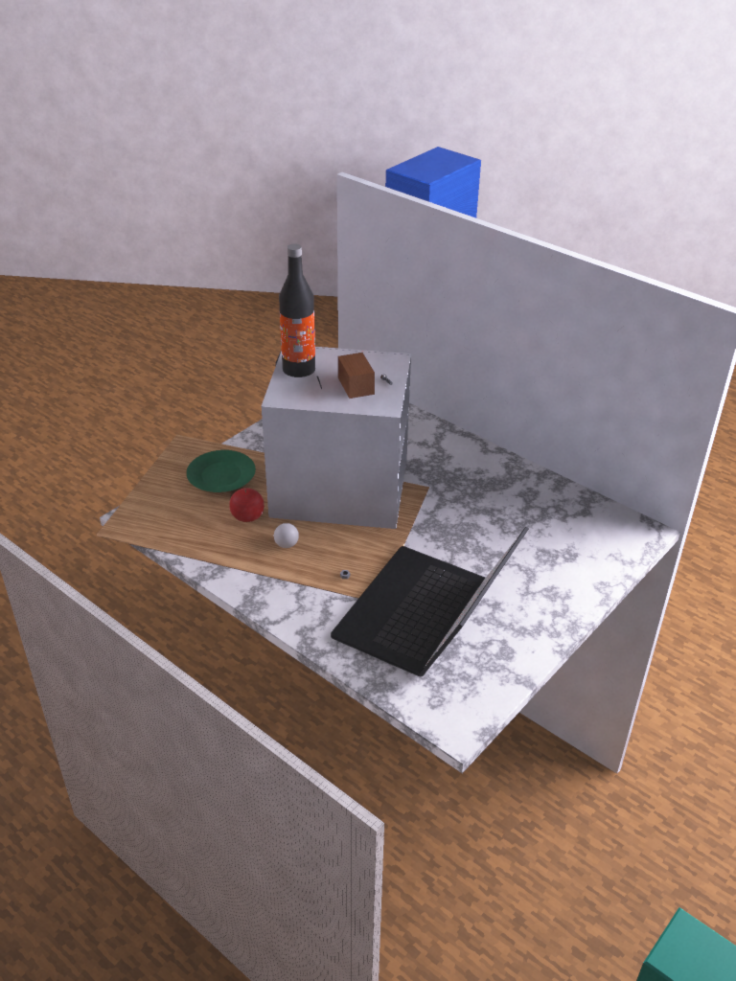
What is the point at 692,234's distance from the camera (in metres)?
4.784

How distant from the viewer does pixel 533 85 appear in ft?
14.572

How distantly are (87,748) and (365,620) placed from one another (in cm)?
83.0

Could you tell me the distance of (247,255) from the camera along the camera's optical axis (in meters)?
5.114

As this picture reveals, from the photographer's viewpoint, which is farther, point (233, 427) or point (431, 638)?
point (233, 427)

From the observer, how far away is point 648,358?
220.0 cm

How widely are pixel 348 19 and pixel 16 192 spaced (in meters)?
1.886

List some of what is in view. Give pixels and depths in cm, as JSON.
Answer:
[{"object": "bottle", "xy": [297, 319], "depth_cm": 219.1}, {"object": "plate", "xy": [220, 470], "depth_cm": 252.3}]

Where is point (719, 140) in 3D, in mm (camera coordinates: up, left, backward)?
(1564, -1568, -4499)

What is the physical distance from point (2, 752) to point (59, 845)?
389mm

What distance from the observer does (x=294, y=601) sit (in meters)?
2.182

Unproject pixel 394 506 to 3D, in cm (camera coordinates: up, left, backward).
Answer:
(-3.6, -6.1, -232.3)

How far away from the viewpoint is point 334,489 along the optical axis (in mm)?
2312

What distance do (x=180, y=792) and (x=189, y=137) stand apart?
3.514 meters

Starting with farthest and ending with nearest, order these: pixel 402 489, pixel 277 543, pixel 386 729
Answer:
pixel 386 729, pixel 402 489, pixel 277 543

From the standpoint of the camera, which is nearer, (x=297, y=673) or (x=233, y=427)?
(x=297, y=673)

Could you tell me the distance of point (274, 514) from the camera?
7.823ft

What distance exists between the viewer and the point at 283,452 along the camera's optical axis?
2.264m
